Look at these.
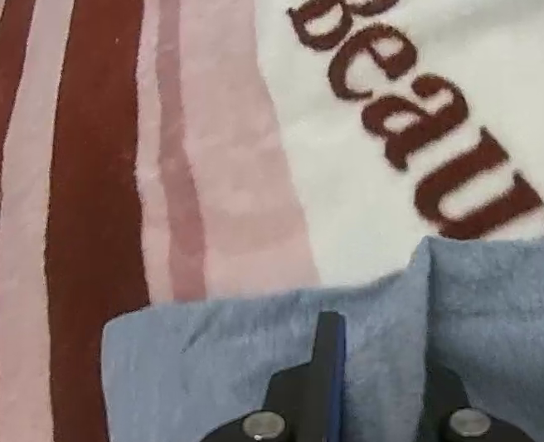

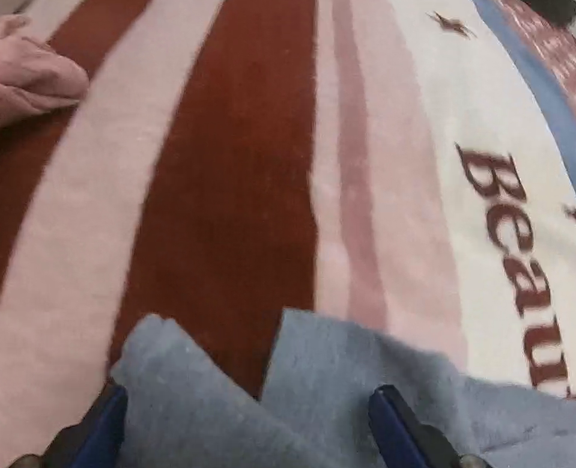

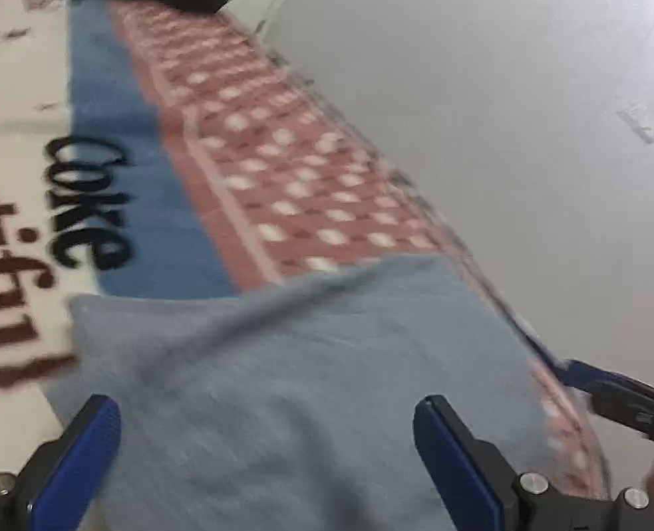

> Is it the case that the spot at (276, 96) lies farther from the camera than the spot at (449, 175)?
No
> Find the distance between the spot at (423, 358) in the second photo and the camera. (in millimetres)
127 millimetres
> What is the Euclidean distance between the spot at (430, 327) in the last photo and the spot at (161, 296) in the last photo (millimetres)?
161 millimetres
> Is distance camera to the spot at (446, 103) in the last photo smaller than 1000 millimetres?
No
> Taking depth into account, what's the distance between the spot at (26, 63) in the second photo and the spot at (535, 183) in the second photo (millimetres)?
313 millimetres
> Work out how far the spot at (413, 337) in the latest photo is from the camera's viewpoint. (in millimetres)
235 millimetres
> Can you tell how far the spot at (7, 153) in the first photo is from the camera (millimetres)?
323 millimetres
